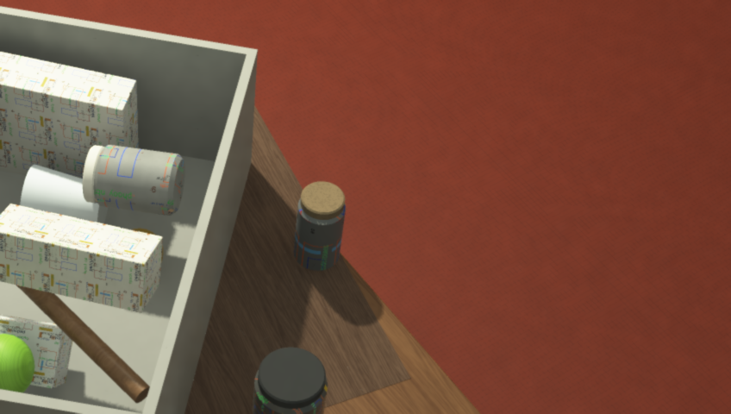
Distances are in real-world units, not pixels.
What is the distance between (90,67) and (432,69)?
134.3cm

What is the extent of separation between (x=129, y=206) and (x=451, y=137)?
1.303 m

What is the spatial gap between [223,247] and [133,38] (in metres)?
0.303

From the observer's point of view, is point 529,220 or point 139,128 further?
point 529,220

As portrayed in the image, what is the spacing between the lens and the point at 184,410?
5.657 ft

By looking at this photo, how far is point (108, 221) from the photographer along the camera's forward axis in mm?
1922

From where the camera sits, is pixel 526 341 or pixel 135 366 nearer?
pixel 135 366

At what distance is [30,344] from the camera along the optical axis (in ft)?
5.487

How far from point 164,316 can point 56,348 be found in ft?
0.615

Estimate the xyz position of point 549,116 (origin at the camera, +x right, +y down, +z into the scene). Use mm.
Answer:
(406, -199, 3076)

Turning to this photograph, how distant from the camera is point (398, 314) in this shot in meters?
2.671

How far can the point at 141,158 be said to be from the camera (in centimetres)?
179.5

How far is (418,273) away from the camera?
8.997ft

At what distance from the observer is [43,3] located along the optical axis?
3157mm

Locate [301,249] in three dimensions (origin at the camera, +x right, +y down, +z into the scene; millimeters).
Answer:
(-86, 57, 1878)

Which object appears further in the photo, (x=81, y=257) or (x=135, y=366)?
(x=135, y=366)

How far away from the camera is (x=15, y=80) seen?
1842 mm
